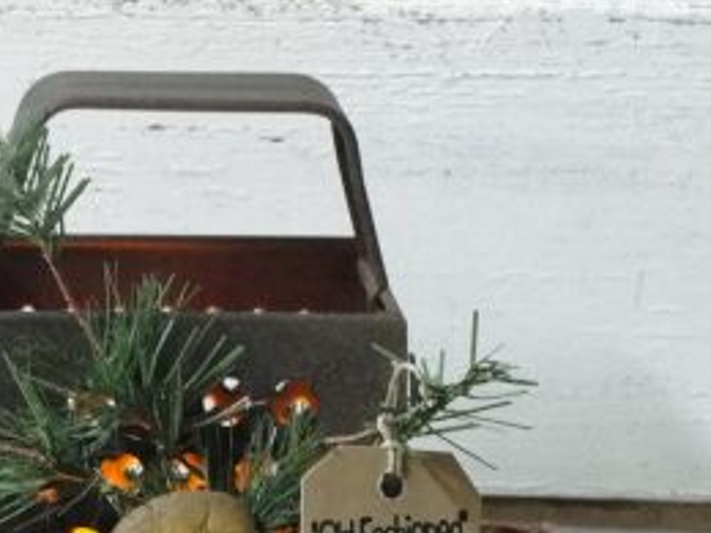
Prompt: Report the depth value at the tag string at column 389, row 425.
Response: 28.9 in

